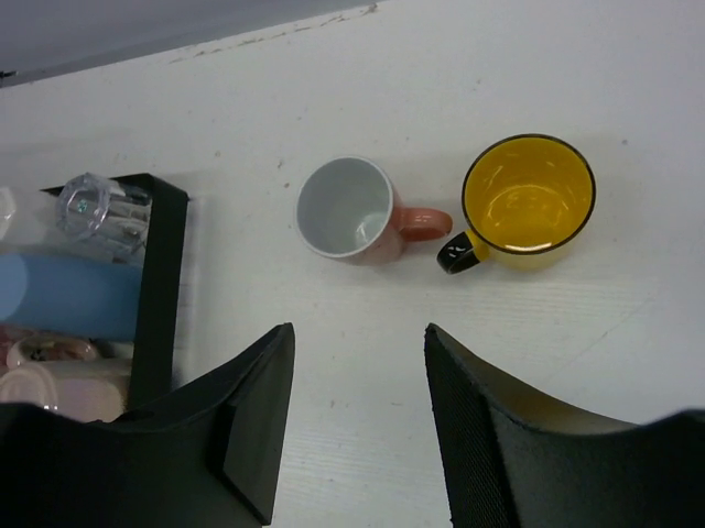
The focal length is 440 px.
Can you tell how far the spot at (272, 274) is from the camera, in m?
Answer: 0.454 meters
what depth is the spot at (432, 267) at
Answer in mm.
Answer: 397 millimeters
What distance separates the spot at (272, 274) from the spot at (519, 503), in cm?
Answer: 41.1 centimeters
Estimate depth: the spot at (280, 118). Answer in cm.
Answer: 48.7 centimeters
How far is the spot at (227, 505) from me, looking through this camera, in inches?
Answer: 3.1 inches
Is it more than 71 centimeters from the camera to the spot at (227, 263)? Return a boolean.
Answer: False
